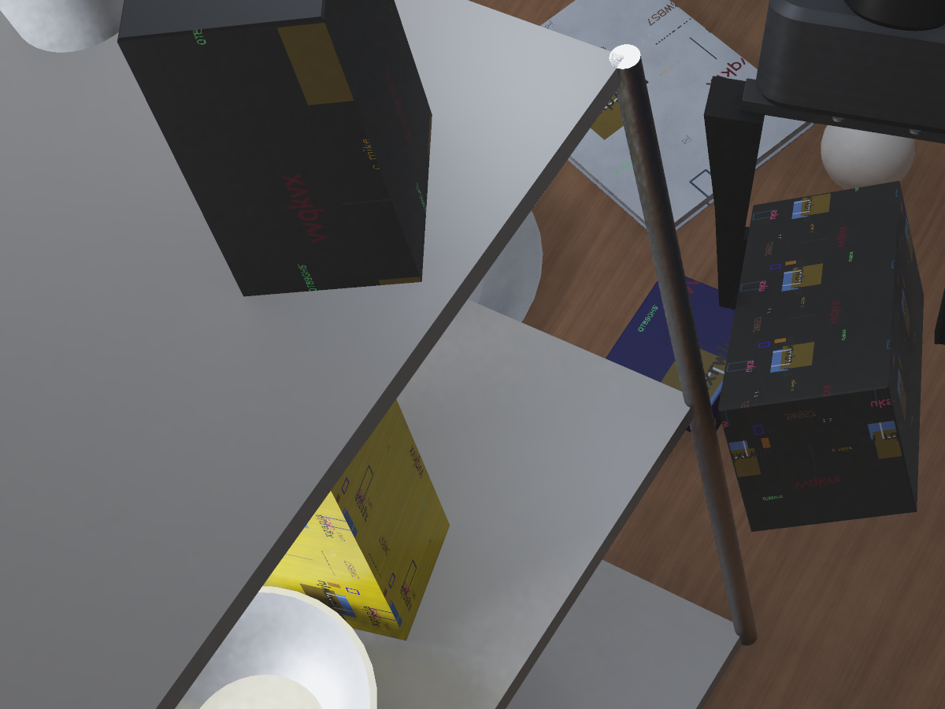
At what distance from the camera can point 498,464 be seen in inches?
39.73

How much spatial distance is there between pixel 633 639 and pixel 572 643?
34 mm

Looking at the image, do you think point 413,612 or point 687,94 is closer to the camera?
point 413,612

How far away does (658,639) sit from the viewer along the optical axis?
1211 mm

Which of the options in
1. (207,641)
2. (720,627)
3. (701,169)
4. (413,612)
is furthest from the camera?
(701,169)

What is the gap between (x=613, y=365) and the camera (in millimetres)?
1027

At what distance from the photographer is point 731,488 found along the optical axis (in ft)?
4.151

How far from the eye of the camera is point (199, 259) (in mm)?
798

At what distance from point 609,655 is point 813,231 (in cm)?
27.6

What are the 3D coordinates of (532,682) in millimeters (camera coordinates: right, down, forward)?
(33, 181, 1212)

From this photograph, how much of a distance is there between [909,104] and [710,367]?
13.53 inches

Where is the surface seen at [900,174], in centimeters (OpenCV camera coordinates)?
(25.9, -10.9, 132.8)

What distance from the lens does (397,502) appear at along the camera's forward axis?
928 millimetres

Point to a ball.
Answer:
[865, 157]

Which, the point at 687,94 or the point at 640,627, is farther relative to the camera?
the point at 687,94

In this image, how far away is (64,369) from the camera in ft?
2.568

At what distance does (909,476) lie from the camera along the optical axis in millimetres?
968

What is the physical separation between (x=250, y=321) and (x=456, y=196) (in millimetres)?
87
